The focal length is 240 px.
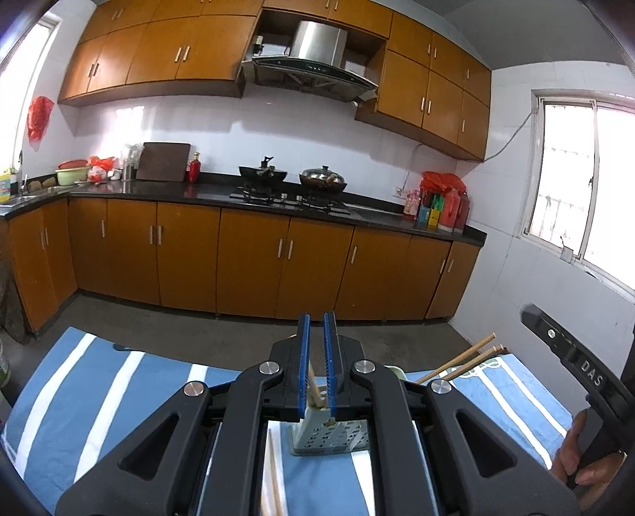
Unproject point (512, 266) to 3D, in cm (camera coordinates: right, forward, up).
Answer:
(144.7, 138.6, -6.7)

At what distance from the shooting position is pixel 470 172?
6.000 feet

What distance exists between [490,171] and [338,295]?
1649 mm

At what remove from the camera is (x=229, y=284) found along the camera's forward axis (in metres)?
1.38

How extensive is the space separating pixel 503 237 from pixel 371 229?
3.656 ft

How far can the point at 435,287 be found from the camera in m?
1.73

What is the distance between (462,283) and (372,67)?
1875 mm

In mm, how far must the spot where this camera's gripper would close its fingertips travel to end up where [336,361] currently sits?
50

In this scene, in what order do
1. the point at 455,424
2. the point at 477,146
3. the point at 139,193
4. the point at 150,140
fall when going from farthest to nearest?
the point at 477,146 → the point at 150,140 → the point at 139,193 → the point at 455,424

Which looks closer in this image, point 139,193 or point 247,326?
point 139,193

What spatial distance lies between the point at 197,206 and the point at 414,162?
1.77m

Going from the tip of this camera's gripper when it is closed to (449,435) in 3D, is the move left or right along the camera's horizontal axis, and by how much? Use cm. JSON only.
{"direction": "right", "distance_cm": 3.4}

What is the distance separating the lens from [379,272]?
61.54 inches

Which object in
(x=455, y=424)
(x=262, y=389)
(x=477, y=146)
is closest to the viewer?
(x=455, y=424)

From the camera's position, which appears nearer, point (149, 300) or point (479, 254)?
point (149, 300)

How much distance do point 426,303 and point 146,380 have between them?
1.87 metres

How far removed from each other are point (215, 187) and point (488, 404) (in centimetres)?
174.0

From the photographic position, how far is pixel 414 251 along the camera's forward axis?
1562 mm

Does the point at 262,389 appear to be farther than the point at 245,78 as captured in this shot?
No

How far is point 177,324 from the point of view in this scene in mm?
1297

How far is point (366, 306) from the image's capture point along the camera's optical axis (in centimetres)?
164.9

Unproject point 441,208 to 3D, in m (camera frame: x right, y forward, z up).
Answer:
(1.042, 1.825, 0.413)

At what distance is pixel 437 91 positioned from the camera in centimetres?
136.5

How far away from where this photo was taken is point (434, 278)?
1691 mm

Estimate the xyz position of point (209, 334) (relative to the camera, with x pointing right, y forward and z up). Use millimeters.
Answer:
(-637, 1310, -452)

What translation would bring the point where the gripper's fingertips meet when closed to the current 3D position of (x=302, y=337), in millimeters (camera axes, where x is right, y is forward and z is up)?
(-6, -32, 2)

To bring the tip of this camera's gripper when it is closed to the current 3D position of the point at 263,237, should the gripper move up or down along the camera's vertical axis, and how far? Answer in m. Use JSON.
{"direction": "up", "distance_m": 0.145}
